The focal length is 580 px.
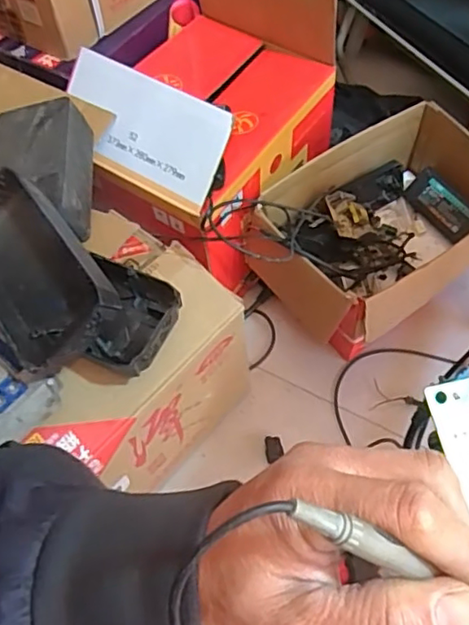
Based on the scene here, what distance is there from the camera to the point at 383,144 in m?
0.97

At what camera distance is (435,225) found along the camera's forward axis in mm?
1024

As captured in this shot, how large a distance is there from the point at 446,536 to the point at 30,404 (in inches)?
18.91

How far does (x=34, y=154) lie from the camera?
0.72m

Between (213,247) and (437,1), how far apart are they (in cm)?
58.9

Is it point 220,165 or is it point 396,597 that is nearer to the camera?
point 396,597

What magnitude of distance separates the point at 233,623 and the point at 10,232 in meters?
0.55

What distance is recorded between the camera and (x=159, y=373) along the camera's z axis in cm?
65.6

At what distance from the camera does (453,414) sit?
27.6cm

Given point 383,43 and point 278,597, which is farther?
point 383,43

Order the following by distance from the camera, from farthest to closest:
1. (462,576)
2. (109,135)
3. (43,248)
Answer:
(109,135)
(43,248)
(462,576)

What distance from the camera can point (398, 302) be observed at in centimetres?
81.9

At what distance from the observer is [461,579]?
0.20 metres

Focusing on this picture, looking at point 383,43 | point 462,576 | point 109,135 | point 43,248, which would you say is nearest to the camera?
point 462,576

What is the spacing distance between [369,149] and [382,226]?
0.15m

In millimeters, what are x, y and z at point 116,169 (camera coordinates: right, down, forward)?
(-163, -204, 812)

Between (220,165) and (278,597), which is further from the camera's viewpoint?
(220,165)

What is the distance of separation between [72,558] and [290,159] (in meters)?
0.77

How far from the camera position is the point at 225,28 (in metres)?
0.95

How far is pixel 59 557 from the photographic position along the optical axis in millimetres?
266

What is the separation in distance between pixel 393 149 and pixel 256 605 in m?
0.92

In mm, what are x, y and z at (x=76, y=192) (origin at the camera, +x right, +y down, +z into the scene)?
(-186, -148, 705)

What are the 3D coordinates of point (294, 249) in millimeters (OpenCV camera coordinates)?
(87, -93, 814)
